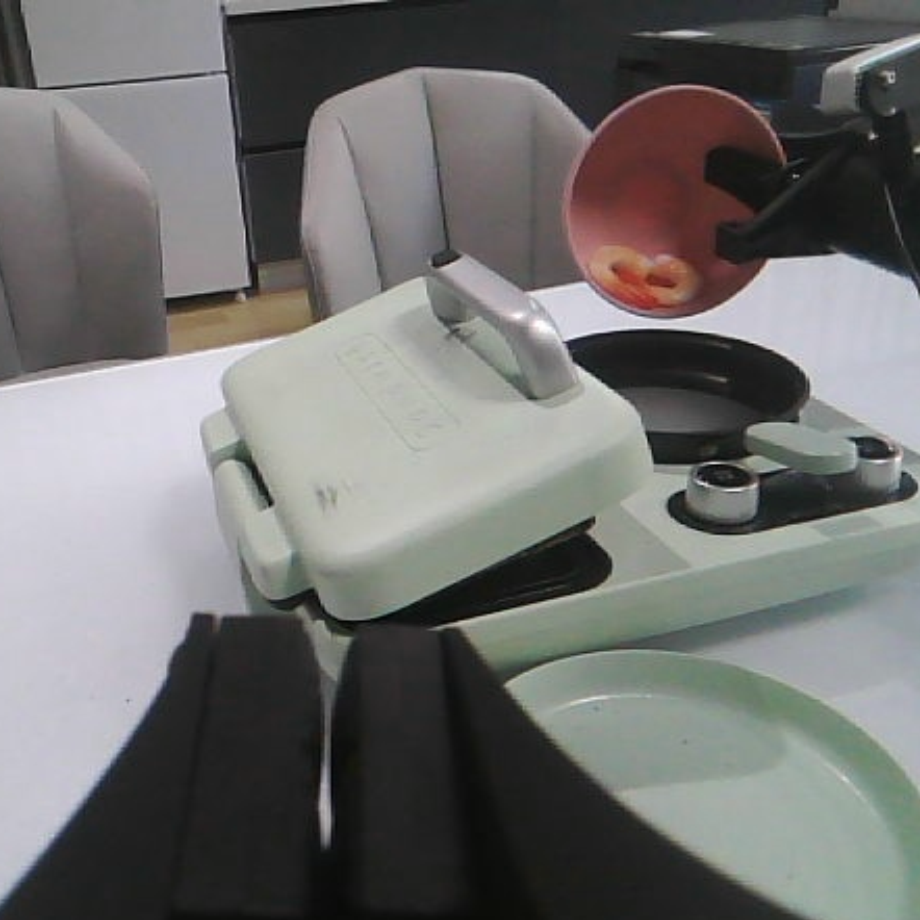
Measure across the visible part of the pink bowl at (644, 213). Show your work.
True size: about 12.8 cm
Opposite edges: (644, 315), (694, 85)
Size in the image = sqrt((694 - 644)^2 + (315 - 85)^2) = 235 px
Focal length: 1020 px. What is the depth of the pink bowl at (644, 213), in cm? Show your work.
Depth = focal length * true size / size in the image = 1020 * 12.8 / 235 = 55.6 cm
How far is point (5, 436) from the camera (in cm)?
81.1
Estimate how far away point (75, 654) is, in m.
0.549
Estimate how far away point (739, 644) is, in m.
0.517
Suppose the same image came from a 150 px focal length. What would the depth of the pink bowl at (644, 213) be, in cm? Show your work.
Depth = focal length * true size / size in the image = 150 * 12.8 / 235 = 8.2 cm
